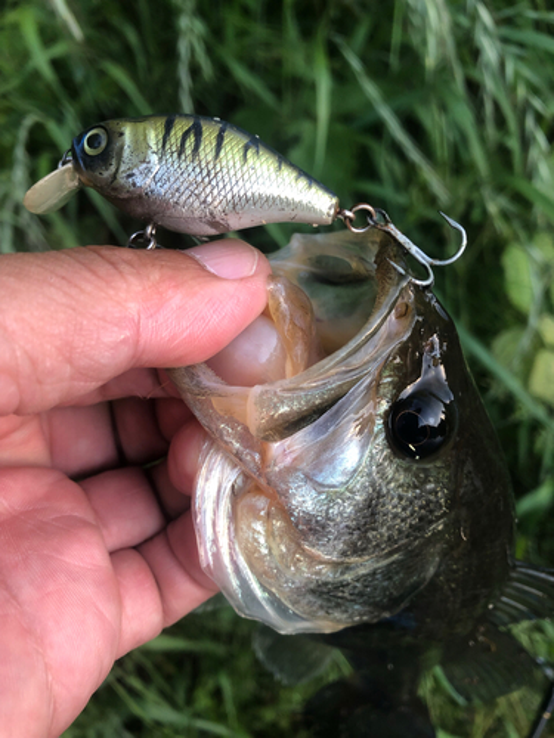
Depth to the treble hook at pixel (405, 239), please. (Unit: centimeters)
13.7 cm from the camera.

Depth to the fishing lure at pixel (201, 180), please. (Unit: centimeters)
12.3 cm from the camera.

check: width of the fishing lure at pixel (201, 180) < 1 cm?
No.

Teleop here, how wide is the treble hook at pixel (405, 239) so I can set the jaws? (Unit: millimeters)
Around 13 mm across.

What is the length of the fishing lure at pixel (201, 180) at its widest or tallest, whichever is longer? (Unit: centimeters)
Best guess, 7.0 cm.

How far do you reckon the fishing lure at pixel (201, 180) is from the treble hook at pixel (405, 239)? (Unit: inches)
About 1.6 in apart.

